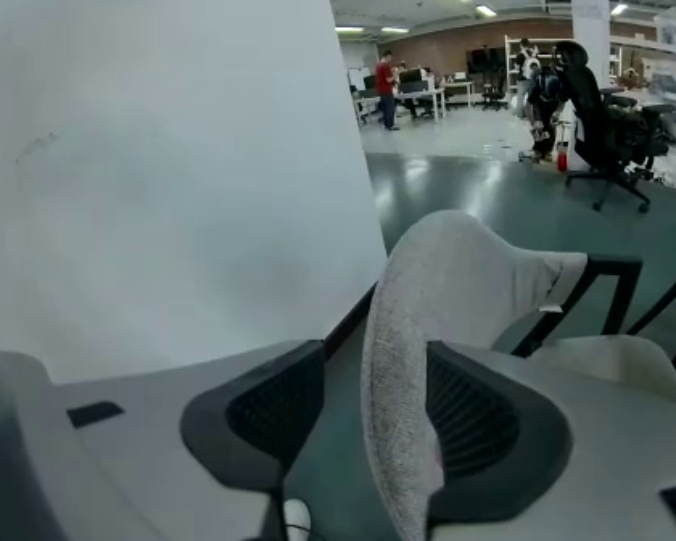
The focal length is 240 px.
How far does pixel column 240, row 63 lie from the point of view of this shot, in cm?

about 42.9 centimeters

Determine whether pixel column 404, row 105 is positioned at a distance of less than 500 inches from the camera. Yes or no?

yes

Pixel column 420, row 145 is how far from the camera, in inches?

about 128.3 inches

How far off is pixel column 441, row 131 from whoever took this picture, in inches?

about 146.7 inches

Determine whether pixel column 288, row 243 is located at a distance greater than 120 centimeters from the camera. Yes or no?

no

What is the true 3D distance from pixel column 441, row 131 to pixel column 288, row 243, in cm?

about 439.1 centimeters

